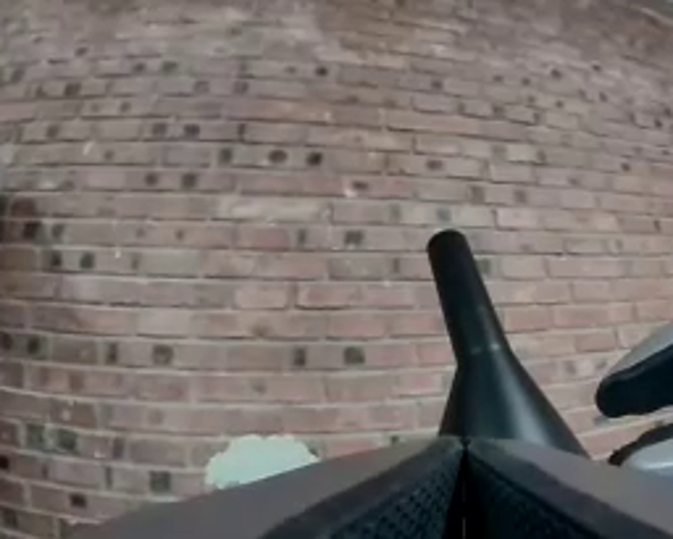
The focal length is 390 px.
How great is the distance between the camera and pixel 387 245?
810 mm

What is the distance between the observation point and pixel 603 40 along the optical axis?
0.977 m

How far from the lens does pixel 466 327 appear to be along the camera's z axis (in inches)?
11.90

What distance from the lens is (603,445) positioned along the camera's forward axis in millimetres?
704

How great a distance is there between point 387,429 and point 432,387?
0.118m

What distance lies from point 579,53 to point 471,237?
2.479 feet

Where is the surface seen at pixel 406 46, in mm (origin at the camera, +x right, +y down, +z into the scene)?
(156, -583, 934)

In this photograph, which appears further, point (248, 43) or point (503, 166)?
point (248, 43)

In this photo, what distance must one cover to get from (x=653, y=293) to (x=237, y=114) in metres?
1.096

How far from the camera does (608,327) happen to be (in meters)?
0.765

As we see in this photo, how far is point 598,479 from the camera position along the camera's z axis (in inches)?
2.83

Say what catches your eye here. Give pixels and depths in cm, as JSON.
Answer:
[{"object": "lamp", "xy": [474, 340], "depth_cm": 29.0}]

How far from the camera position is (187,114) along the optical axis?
875 millimetres

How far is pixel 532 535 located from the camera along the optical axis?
0.233ft

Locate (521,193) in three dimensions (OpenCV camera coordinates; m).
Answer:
(0.426, -0.180, 0.842)

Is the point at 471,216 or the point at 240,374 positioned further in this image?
the point at 471,216

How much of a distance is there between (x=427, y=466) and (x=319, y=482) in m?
0.027

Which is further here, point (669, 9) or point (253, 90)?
point (669, 9)
